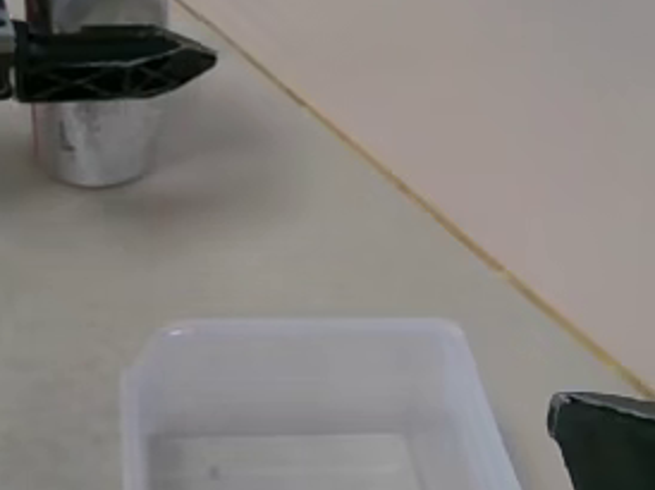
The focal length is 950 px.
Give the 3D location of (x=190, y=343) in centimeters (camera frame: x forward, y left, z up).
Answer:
(29.9, 4.4, -3.2)

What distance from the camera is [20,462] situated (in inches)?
10.74

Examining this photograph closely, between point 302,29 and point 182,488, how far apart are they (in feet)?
0.966

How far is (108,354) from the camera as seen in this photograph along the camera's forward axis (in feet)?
1.025

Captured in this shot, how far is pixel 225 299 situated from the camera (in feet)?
1.129

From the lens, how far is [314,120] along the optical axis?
443mm

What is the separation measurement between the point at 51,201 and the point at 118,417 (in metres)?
0.113

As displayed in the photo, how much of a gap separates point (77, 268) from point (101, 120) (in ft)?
0.197

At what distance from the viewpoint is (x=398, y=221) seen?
39.6cm

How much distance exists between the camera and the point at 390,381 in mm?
312

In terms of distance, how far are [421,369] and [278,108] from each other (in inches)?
6.95

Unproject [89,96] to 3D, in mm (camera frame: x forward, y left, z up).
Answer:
(337, 86, 53)

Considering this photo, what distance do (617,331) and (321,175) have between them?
134 millimetres

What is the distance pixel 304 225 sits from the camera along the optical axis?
383mm

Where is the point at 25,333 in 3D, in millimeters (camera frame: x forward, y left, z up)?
(313, 104, -30)

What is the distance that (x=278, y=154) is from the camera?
419 millimetres

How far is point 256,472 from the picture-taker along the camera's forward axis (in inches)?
11.27
